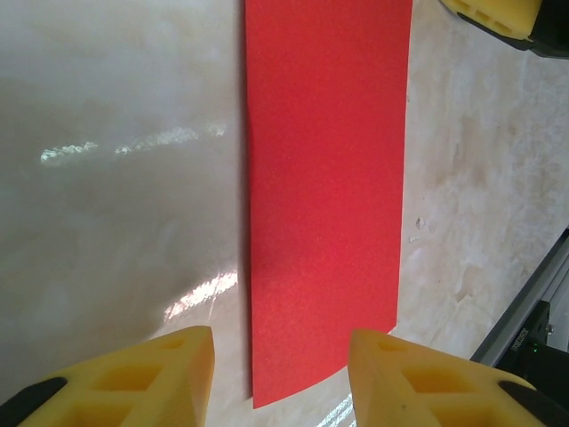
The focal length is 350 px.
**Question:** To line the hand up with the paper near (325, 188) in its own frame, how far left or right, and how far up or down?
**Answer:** right 1.8 cm, up 2.1 cm

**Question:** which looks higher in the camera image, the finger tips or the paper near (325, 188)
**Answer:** the paper near (325, 188)

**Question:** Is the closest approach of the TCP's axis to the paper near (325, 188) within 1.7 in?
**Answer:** yes

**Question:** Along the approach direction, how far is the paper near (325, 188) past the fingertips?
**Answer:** 6.2 cm

